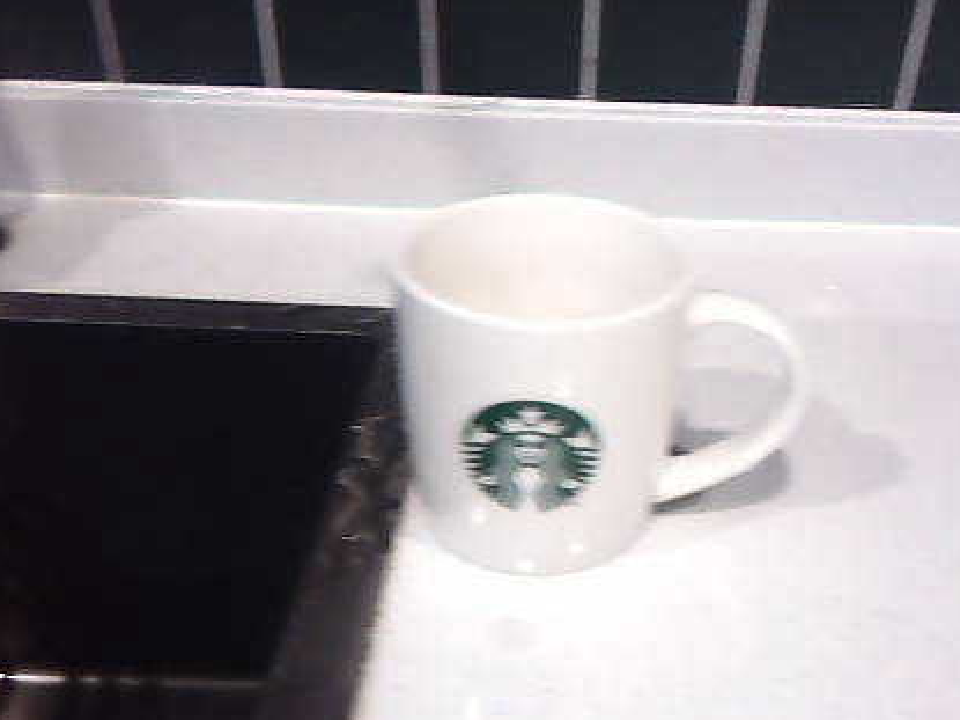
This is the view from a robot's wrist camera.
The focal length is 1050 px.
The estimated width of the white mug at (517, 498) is 118 mm.
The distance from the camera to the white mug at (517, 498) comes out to 306 mm.
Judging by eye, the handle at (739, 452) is 333 mm from the camera.
